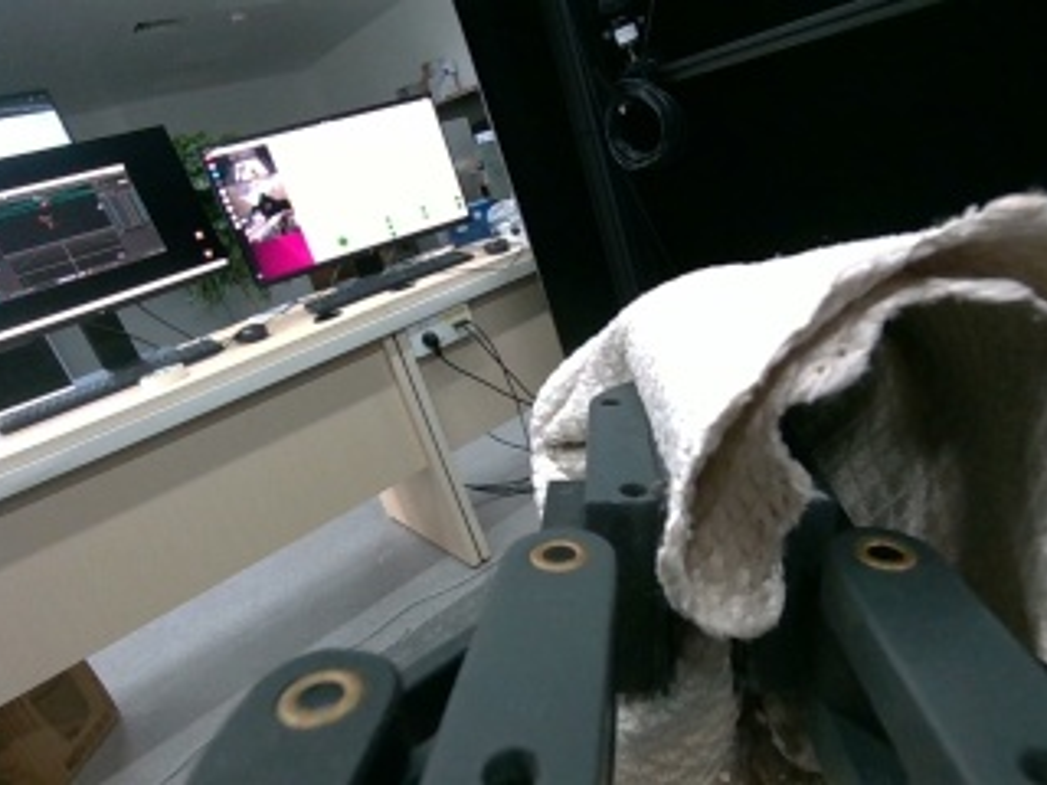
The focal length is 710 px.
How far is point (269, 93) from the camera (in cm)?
530.9
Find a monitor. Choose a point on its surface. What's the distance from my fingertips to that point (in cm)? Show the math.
Where the fingertips would meet: pixel (681, 440), depth ≈ 11.4 cm
Monitor: pixel (335, 188), depth ≈ 186.8 cm
Ahead = object depth - fingertip depth = 186.8 - 11.4 = 175.4 cm
Right of the fingertips ≈ -76.3 cm
Down from the fingertips ≈ -55.2 cm
Total distance = √(ahead² + right² + down²) = √(175.4² + (-76.3)² + (-55.2)²) = 199.1 cm
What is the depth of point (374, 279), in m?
1.892
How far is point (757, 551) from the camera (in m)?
0.074
